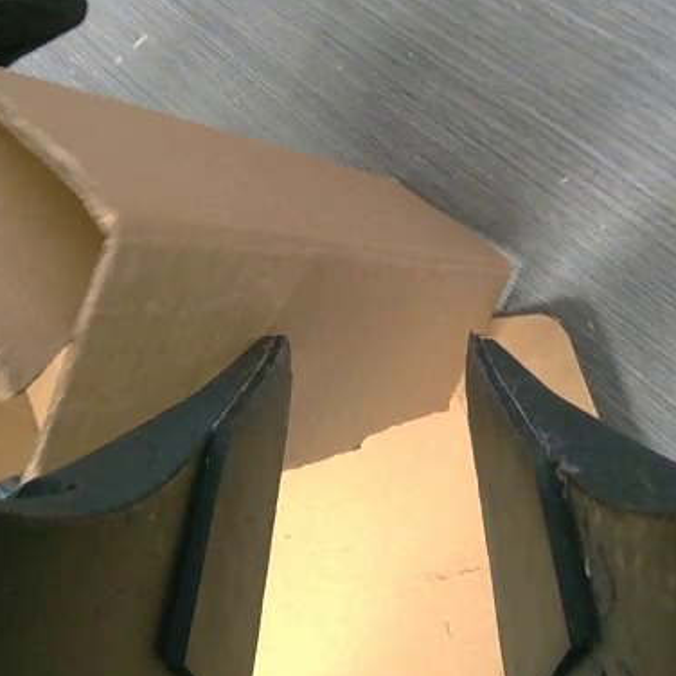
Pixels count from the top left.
(1) What's the spacing between the jaw tips and the cardboard at (173, 245)?
Solution: Approximately 5.0cm
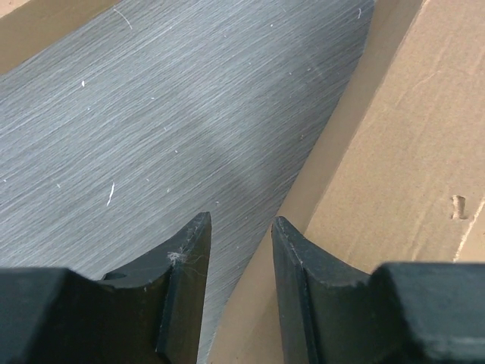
(2) What's the spacing between the jaw tips and the cardboard at (388, 187)?
Solution: Approximately 7.2cm
